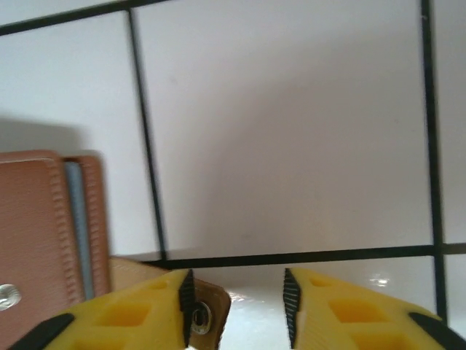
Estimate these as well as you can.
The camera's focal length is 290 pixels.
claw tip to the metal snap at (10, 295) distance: 0.092 meters
